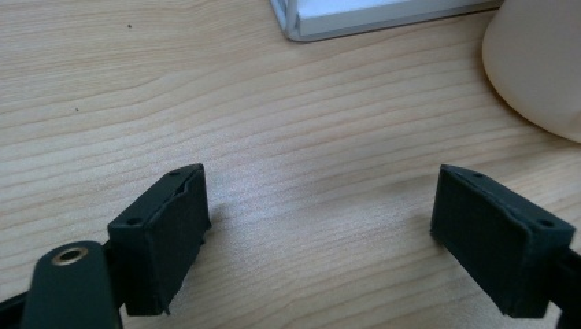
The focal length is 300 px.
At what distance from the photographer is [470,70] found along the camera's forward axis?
0.454ft

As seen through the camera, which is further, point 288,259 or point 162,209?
point 288,259

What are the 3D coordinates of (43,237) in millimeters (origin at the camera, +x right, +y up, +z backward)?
(-85, -25, -102)

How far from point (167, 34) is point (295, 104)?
0.079 metres

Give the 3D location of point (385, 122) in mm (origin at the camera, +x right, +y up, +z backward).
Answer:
(40, 18, -124)

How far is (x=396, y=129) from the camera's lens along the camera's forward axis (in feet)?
0.402

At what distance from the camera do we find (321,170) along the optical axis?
0.114 metres

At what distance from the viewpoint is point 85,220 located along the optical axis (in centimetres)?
10.5

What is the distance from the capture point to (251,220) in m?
0.105

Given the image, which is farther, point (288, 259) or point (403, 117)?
point (403, 117)

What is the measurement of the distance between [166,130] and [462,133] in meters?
0.122

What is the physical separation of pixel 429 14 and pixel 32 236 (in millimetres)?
195

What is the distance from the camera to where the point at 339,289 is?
9.4 cm

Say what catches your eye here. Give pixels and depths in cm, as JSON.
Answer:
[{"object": "mug", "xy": [540, 62], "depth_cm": 10.7}]

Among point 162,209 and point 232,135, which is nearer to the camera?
point 162,209

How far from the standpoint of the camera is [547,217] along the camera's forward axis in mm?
63

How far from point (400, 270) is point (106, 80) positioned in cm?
14.6

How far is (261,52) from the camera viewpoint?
0.144m
